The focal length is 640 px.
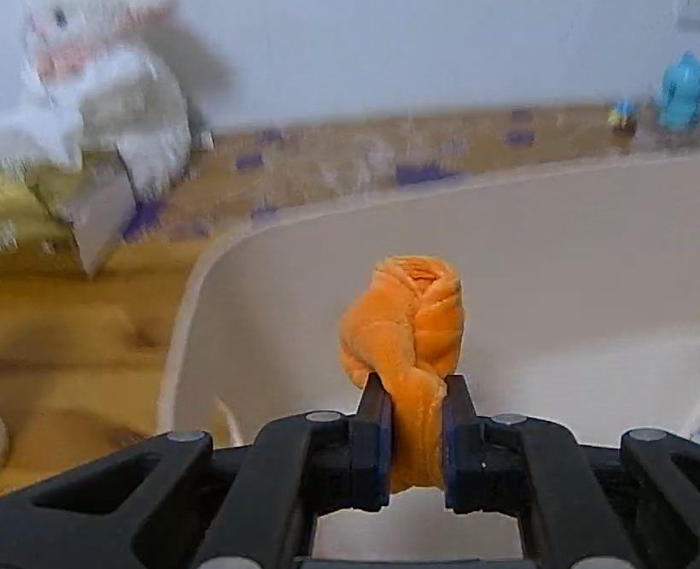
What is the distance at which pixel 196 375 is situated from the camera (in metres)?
0.211

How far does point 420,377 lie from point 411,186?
1.288 ft

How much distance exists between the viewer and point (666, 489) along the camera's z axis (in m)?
0.074

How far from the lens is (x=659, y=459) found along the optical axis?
0.083 m

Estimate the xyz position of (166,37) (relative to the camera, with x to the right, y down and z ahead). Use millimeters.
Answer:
(-185, -238, 576)

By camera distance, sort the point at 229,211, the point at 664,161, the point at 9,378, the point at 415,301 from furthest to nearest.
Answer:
the point at 229,211, the point at 9,378, the point at 664,161, the point at 415,301

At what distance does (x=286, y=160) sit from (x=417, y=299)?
1.456 feet

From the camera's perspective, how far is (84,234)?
0.444m

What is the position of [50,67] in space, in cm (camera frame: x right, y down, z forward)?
(-25.9, -17.7, 47.6)

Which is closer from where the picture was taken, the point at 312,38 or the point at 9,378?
the point at 9,378

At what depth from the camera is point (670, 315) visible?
1.041ft

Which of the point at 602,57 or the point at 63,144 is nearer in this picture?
the point at 63,144

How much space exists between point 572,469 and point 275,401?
0.714ft

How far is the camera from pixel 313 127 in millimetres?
618

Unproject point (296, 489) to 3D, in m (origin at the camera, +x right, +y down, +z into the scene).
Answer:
(-0.007, 0.027, 0.082)

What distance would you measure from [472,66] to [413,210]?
393 millimetres

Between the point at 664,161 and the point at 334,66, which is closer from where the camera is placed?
the point at 664,161

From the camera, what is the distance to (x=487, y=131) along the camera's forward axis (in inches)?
22.63

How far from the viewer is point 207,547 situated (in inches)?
2.70

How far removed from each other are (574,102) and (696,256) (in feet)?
1.206

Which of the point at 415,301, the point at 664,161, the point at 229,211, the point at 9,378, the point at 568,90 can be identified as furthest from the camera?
the point at 568,90

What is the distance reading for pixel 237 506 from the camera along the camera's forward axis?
7.8 cm

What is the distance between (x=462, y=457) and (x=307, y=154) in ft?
1.641
